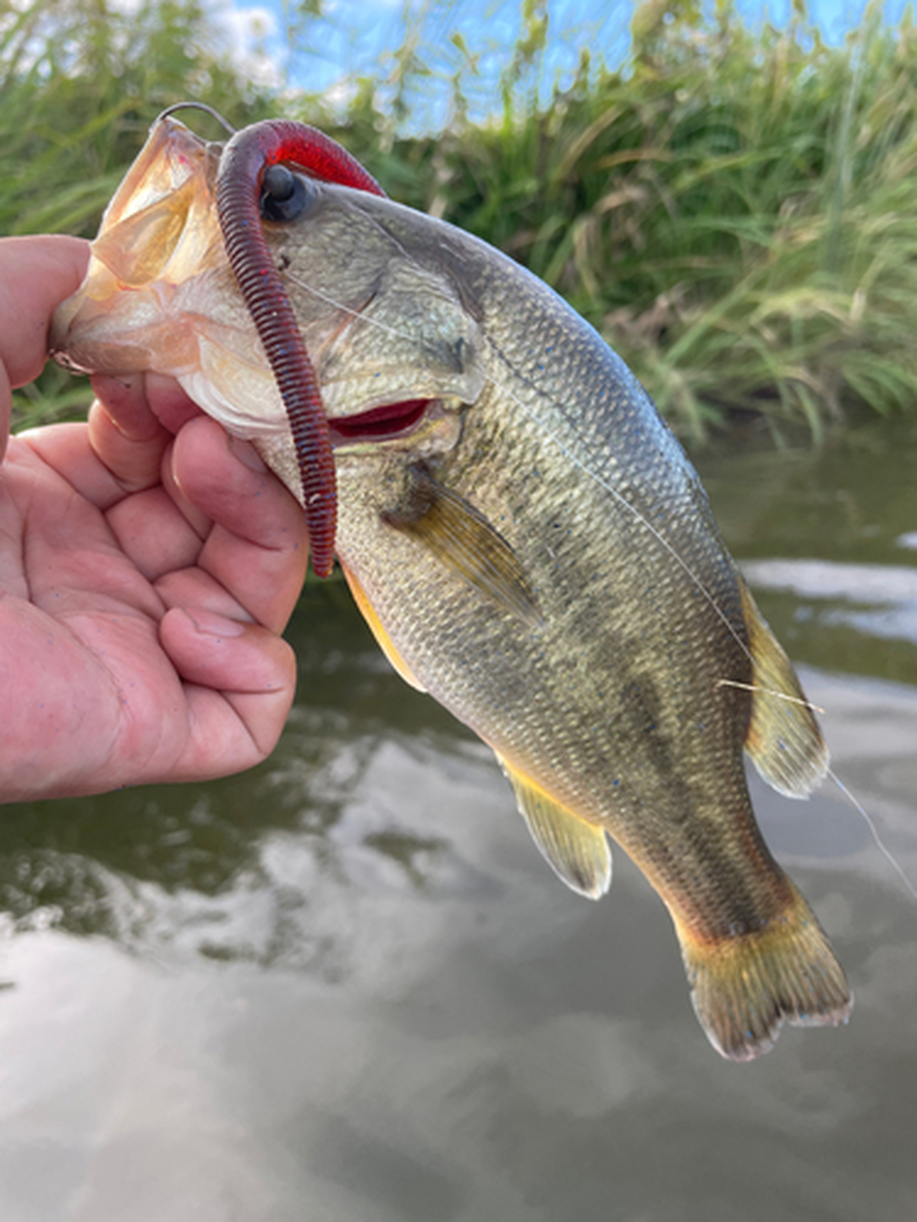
**Question:** the camera and the red soft plastic worm more than 20 inches apart? (Y/N)
**Answer:** N

**Question:** Nearer to camera: pixel x=791, y=761, or pixel x=372, y=350?
**Answer:** pixel x=372, y=350

**Question:** Distance of pixel x=588, y=590 from the lens? (Unit: inches)
**Answer:** about 11.4 inches

